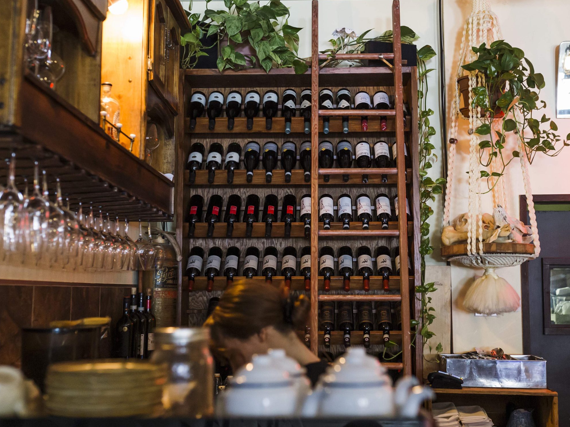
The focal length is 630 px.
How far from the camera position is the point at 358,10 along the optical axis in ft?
13.4

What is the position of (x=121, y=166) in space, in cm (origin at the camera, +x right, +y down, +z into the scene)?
(-53, -15, 207)

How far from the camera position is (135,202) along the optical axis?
7.69 feet

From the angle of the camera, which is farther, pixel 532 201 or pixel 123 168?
pixel 532 201

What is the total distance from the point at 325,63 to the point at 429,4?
1.04 metres

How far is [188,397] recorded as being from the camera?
1.08m

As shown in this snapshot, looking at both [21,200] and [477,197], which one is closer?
[21,200]

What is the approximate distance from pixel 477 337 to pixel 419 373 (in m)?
0.54

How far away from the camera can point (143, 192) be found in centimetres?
233

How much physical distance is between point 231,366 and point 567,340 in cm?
263

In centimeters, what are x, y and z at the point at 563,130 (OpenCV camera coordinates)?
(172, -51, 385)

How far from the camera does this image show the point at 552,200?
380 centimetres

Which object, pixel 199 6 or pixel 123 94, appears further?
pixel 199 6

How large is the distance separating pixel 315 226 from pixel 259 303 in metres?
1.45

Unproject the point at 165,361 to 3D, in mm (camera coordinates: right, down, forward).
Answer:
(-207, 257, 1098)

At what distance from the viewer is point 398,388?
1.03m

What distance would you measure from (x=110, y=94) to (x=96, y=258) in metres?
0.80

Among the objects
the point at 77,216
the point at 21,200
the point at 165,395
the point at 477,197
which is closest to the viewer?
the point at 165,395

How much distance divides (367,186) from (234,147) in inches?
32.5

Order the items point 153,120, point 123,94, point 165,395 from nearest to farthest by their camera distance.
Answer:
point 165,395
point 123,94
point 153,120

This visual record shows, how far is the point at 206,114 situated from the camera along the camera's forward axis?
148 inches

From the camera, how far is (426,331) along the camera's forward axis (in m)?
3.45

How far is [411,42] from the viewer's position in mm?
3860
